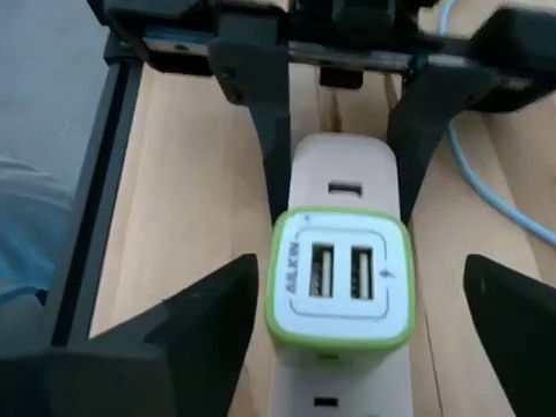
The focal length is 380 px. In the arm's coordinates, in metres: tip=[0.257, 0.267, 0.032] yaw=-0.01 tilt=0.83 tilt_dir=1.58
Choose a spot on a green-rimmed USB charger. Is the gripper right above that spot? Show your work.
Green-rimmed USB charger: at (341, 278)
Going straight down, the gripper lands at: (364, 271)
Gap right in the image ≈ -0.007 m
Gap up in the image ≈ -0.010 m
Image right, in the arm's axes = (cos(yaw), sin(yaw)) = (cos(-0.01), sin(-0.01)) = (1.000, -0.010)
Image up, in the arm's axes = (-sin(yaw), cos(yaw)) = (0.010, 1.000)
Move = gap right × image right + gap up × image up = -0.007 × (1.000, -0.010) + (-0.010) × (0.010, 1.000) = (-0.007, -0.010) m
New position = tip + move = (0.257, 0.267) + (-0.007, -0.010) = (0.250, 0.257) m
Length of the move = √((-0.007)² + (-0.010)²) = 0.012 m
Lined up (within 0.02 m)? 0.012 < 0.02, so yes
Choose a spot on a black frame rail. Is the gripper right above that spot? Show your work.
Black frame rail: at (93, 184)
Going straight down, the gripper lands at: (364, 271)
Gap right in the image ≈ -0.126 m
Gap up in the image ≈ 0.059 m
Image right, in the arm's axes = (cos(yaw), sin(yaw)) = (cos(-0.01), sin(-0.01)) = (1.000, -0.010)
Image up, in the arm's axes = (-sin(yaw), cos(yaw)) = (0.010, 1.000)
Move = gap right × image right + gap up × image up = -0.126 × (1.000, -0.010) + 0.059 × (0.010, 1.000) = (-0.125, 0.060) m
New position = tip + move = (0.257, 0.267) + (-0.125, 0.060) = (0.132, 0.327) m
Length of the move = √((-0.125)² + 0.060²) = 0.139 m
Lined up (within 0.02 m)? 0.139 ≥ 0.02, so no
